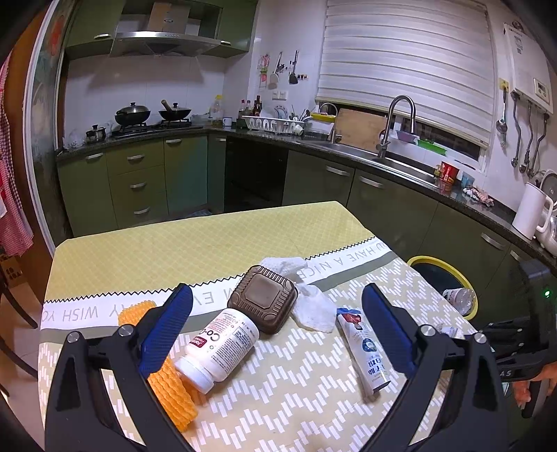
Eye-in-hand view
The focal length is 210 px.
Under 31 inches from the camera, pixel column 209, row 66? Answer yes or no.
No
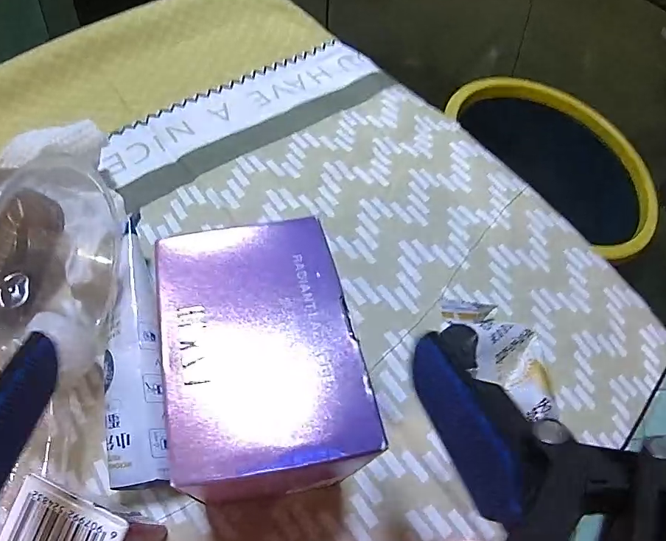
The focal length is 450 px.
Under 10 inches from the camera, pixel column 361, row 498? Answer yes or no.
Yes
